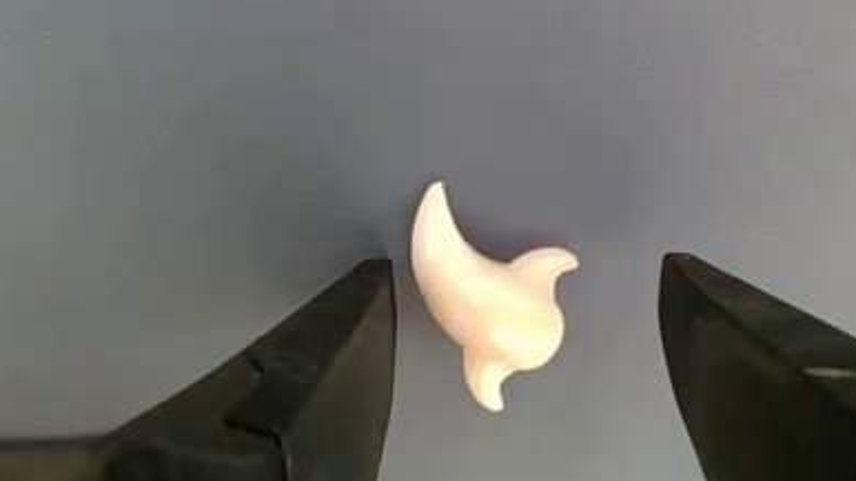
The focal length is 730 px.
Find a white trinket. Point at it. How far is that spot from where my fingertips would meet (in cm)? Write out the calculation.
Where the fingertips would meet: at (528, 303), depth ≈ 10.9 cm
White trinket: at (488, 313), depth ≈ 10.8 cm
Ahead = object depth − fingertip depth = 10.8 − 10.9 = -0.1 cm
Right of the fingertips ≈ -0.6 cm
Down from the fingertips ≈ 0.2 cm
Straight-line distance = √(ahead² + right² + down²) = √((-0.1)² + (-0.6)² + 0.2²) = 0.6 cm
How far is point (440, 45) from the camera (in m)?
0.10
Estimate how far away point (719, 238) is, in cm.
12.2
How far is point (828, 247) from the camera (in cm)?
12.8
